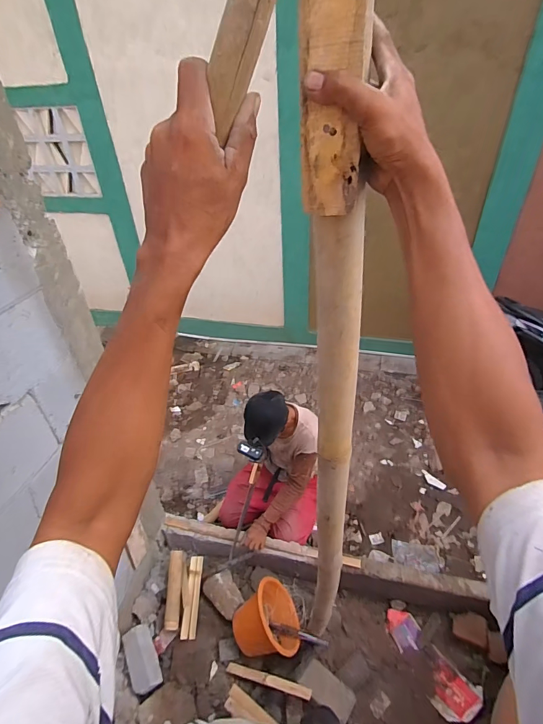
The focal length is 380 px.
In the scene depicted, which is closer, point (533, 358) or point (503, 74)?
point (503, 74)

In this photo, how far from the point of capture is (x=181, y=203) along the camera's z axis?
279 millimetres

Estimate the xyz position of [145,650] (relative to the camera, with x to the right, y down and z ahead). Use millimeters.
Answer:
(-464, 1067, 1390)

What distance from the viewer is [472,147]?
2.263m

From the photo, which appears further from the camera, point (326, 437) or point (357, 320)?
point (326, 437)

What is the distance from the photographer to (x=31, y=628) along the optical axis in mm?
237

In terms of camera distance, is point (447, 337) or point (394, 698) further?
point (394, 698)

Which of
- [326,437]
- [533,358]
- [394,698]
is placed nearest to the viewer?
[326,437]

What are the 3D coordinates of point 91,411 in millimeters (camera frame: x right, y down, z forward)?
(-152, 42, 318)

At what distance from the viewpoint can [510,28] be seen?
1.835 metres

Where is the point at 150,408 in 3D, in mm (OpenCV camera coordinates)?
(-104, 40, 325)

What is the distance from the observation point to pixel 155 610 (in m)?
1.507

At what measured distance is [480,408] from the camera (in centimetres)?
30.2

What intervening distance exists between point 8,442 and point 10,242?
1.500 feet

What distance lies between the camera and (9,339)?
84.7cm

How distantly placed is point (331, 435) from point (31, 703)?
48.9cm

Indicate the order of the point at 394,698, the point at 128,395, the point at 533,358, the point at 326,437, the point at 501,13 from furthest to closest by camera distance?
1. the point at 533,358
2. the point at 501,13
3. the point at 394,698
4. the point at 326,437
5. the point at 128,395

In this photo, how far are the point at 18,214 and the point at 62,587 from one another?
2.852 feet

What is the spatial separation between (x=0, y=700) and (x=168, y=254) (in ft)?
0.950

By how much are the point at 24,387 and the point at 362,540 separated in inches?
66.97

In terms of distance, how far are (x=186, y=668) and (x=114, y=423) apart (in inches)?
60.05

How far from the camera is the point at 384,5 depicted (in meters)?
2.096

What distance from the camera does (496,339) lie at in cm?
30.3
